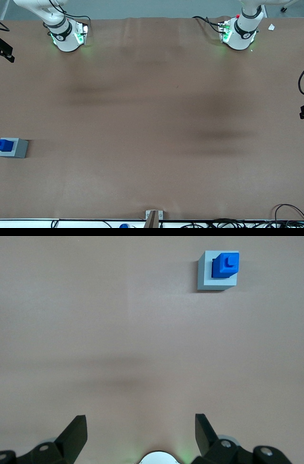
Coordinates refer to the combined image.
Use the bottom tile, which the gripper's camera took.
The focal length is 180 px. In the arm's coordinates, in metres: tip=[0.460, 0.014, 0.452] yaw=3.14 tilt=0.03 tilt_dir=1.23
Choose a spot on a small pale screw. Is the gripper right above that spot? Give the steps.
Small pale screw: at (43, 448)
Spot straight below the gripper: (153, 344)
Gap right in the picture ~ -0.047 m
Gap up in the picture ~ 0.013 m, after correcting for the viewing angle (in raw pixels, the point is below the landing spot)
Picture right, in the arm's axes = (cos(yaw), sin(yaw)) = (cos(3.14), sin(3.14)) = (-1.000, 0.002)
Picture up, in the arm's axes = (-sin(yaw), cos(yaw)) = (-0.002, -1.000)
Move = gap right * picture right + gap up * picture up = -0.047 * (-1.000, 0.002) + 0.013 * (-0.002, -1.000) = (0.047, -0.013) m
Goal = tip + move = (0.460, 0.014) + (0.047, -0.013) = (0.507, 0.001) m
Length of the move = sqrt(0.047**2 + (-0.013)**2) = 0.049 m
Lined up (within 0.02 m)? 0.049 >= 0.02, so no
